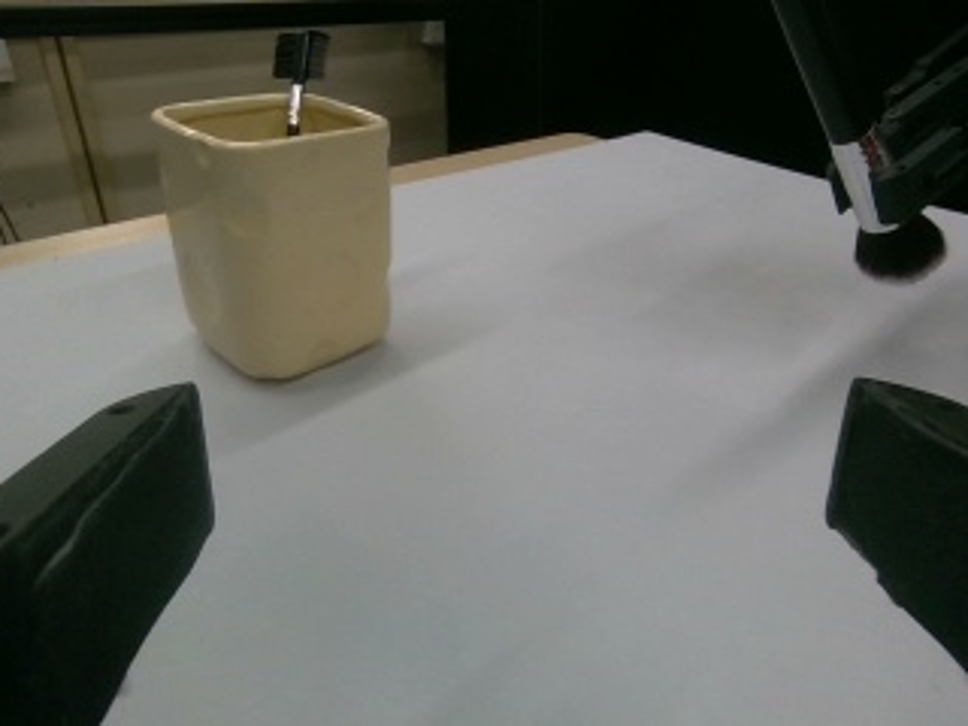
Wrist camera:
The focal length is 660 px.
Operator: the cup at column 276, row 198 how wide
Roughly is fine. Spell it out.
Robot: Four inches.
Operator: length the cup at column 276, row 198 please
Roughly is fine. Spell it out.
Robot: Five inches.
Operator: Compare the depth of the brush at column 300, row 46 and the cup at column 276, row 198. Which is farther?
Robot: The brush.
